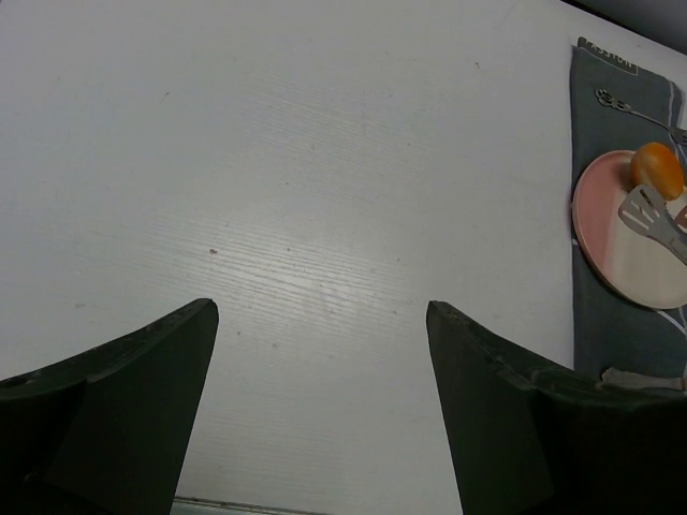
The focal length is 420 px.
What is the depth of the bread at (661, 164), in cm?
50.2
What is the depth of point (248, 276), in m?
0.40
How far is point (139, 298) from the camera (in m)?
0.37
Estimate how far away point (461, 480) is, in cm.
11.1
